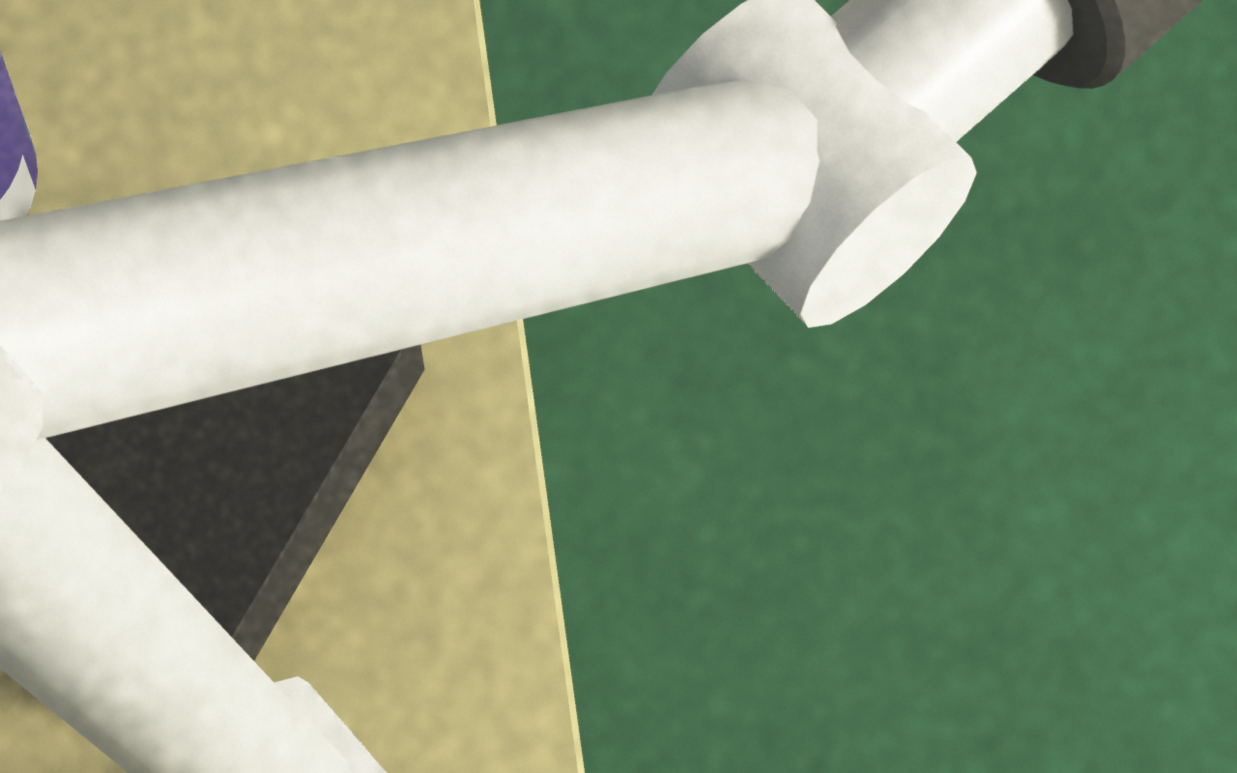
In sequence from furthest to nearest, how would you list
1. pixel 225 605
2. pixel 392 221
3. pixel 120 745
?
pixel 225 605
pixel 120 745
pixel 392 221

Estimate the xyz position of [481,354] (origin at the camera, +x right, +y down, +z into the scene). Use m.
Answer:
(-0.045, -0.011, 1.244)

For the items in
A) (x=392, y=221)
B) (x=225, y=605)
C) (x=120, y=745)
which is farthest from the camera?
(x=225, y=605)

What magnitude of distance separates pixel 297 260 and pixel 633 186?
100mm

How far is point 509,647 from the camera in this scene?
3.953 ft

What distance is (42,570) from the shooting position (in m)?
0.764

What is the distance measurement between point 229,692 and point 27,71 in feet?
1.415

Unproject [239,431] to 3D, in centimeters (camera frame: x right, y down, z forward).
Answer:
(-11.9, 1.4, 119.5)

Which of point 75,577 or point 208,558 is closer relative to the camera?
point 75,577

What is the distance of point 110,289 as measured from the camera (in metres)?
0.708

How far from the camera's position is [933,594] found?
6.097ft

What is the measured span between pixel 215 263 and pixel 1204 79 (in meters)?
1.301

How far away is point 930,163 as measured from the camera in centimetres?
86.4

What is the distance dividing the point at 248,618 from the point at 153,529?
41 mm

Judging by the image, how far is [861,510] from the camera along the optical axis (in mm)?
1876

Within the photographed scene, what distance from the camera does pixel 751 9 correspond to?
34.51 inches

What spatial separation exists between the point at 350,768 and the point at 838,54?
293mm

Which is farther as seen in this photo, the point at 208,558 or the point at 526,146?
the point at 208,558

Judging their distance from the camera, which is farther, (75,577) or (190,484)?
(190,484)

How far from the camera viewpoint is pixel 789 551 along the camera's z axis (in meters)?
1.868

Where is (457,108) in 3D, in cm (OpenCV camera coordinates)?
(-5.4, -9.3, 127.8)

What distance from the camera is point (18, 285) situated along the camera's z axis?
2.274 feet
